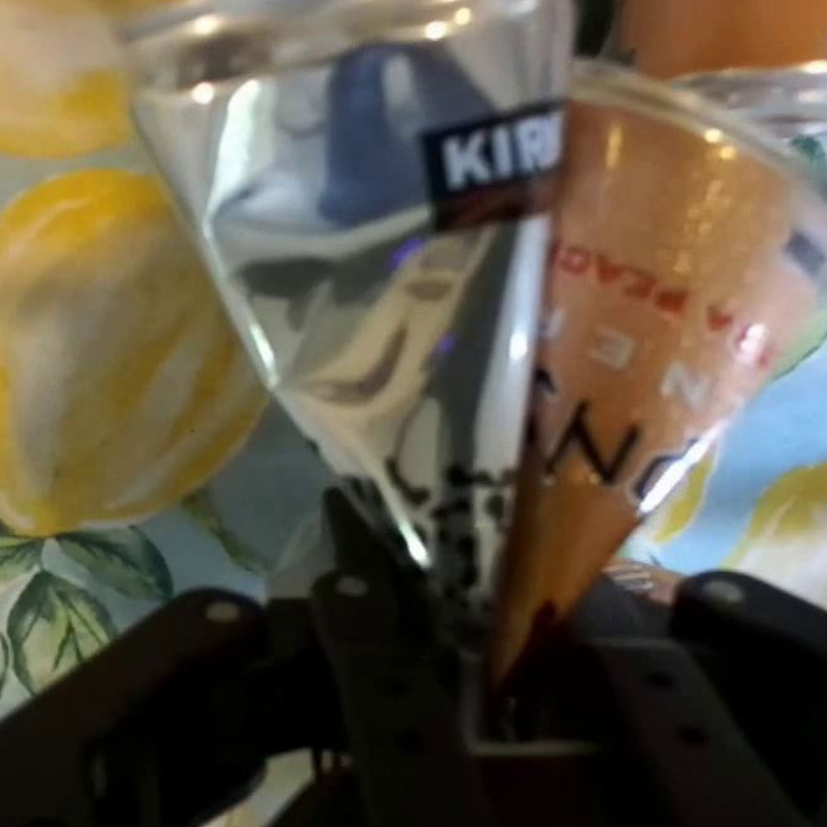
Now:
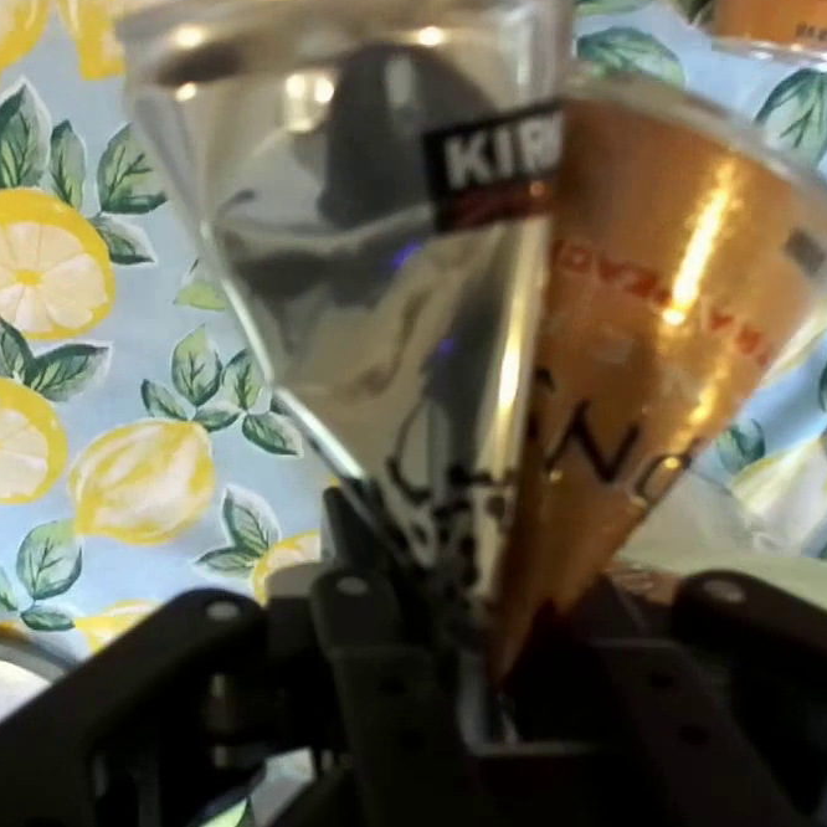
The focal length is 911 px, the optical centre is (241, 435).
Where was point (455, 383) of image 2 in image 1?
moved
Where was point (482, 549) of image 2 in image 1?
moved
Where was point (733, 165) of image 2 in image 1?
moved
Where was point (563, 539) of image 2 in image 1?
moved
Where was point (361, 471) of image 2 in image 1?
moved
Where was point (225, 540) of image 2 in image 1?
out of view
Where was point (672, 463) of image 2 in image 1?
moved
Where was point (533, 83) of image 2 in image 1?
moved
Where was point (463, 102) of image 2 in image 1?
moved
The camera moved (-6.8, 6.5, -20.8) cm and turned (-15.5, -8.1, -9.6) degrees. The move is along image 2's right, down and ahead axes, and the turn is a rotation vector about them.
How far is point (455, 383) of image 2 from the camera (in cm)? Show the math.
Match in image 1: it moved, so can't triangulate
Estimated depth ≈ 12.0 cm
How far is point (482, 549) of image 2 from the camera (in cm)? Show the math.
Match in image 1: it moved, so can't triangulate
Estimated depth ≈ 12.4 cm
